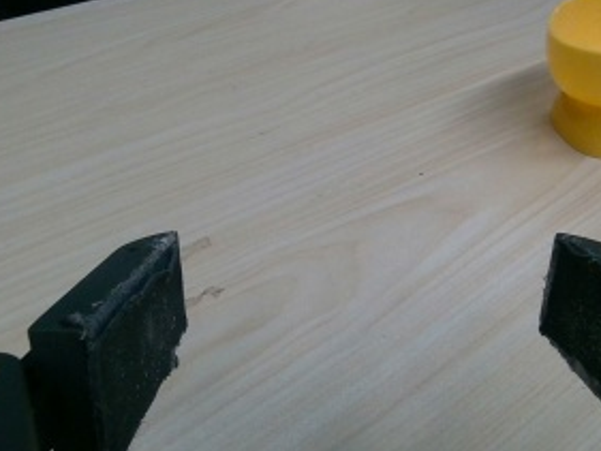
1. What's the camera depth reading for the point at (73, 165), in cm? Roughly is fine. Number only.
24
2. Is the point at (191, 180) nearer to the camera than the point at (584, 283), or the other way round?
point at (584, 283)
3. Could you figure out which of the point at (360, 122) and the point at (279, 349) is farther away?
point at (360, 122)
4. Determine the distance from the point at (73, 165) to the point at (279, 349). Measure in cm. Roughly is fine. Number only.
15
